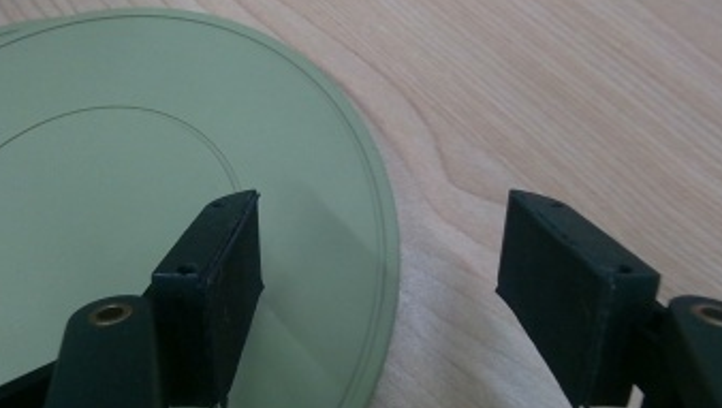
Check whether the distance from the camera to pixel <592, 26> is below 30 cm.
1. Yes 2. No
Answer:
1
Check whether the distance from the camera to pixel <415, 325> is below 20 cm.
1. Yes 2. No
Answer:
1
Check whether the distance from the camera to pixel <682, 144> is below 20 cm.
1. Yes 2. No
Answer:
1
Check whether the distance from the camera to pixel <415, 389> is below 20 cm.
1. Yes 2. No
Answer:
1
Check whether the distance from the camera to pixel <80, 340> is below 4 cm.
1. No 2. Yes
Answer:
1
Check whether the distance from the camera to pixel <560, 73> is below 30 cm.
1. No 2. Yes
Answer:
2
How far is pixel <592, 26> away from pixel <682, 144>?
1. 5.1 cm 2. 3.0 cm
Answer:
1
